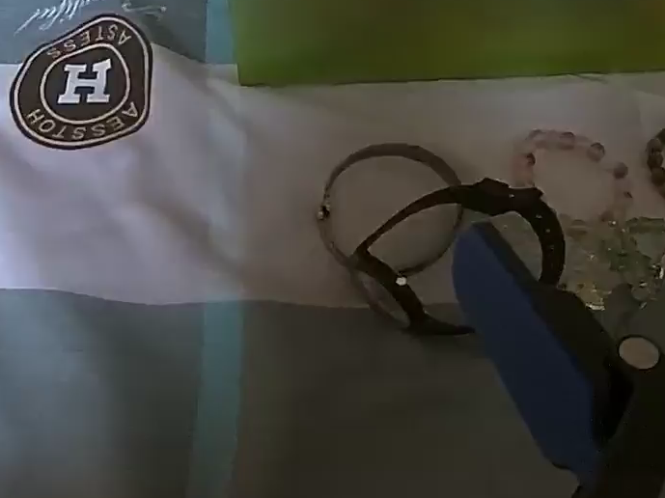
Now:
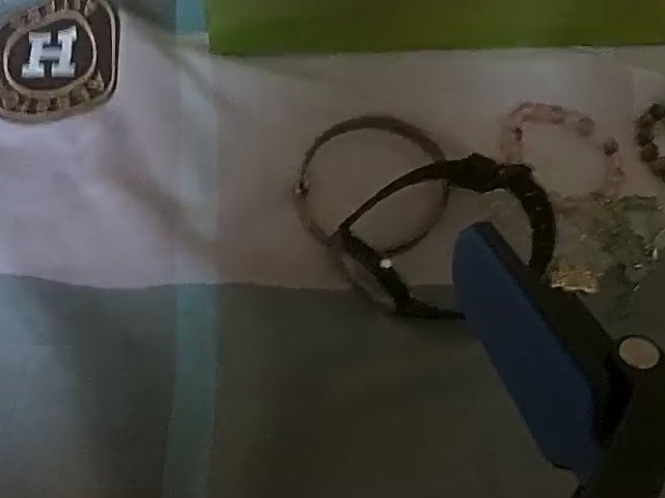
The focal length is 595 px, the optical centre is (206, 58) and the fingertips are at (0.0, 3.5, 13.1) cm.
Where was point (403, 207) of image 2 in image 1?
[418, 229]
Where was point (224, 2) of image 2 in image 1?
[252, 34]
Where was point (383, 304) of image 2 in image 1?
[398, 320]
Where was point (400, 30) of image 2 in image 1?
[420, 61]
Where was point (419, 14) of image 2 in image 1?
[439, 46]
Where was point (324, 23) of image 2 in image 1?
[347, 55]
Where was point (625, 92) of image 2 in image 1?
[635, 117]
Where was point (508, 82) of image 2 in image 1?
[522, 109]
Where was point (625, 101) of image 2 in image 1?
[636, 126]
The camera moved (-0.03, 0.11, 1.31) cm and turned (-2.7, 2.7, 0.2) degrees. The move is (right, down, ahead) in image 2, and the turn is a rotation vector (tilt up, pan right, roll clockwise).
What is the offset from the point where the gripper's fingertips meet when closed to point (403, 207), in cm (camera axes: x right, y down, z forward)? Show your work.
Match in image 1: (418, 229)
Lens distortion: too large to triangulate
Depth ≈ 20.9 cm
Right of the camera ≈ 7.3 cm
Down from the camera ≈ 5.6 cm
From the fingertips = (right, down, depth) - fingertips = (7.3, 5.6, 20.9) - (0.0, 3.5, 13.1) = (7.3, 2.1, 7.8) cm
Is that point where the fingertips would close? no
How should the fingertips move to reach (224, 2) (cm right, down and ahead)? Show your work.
Match in image 1: (252, 34)
Lens distortion: small
With the camera's turn undone = (252, 34) rotated by (2.7, -2.7, -0.2) degrees = (224, 6)
Disparity in y = 6 - 2 = 4 px, too small to triangulate
Depth ≈ 24.1 cm
Right of the camera = (x - centre x) · depth / focal length = (224 - 206) · 24.1 / 595 = 0.7 cm
Down from the camera = (y - centre y) · depth / focal length = (2 - 58) · 24.1 / 595 = -2.3 cm
From the fingertips = (right, down, depth) - fingertips = (0.7, -2.3, 24.1) - (0.0, 3.5, 13.1) = (0.7, -5.8, 11.0) cm
Is that point where the fingertips would close? no
